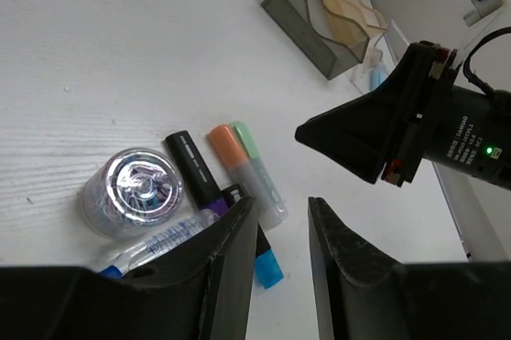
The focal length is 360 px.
Which way to the blue cap at column 267, row 269 from the tool tip, left or right?
=> Confirmed: left.
Project the fingertip-to-blue cap at column 267, row 269 vector onto the approach axis: how long is it?
=> Roughly 5.7 cm.
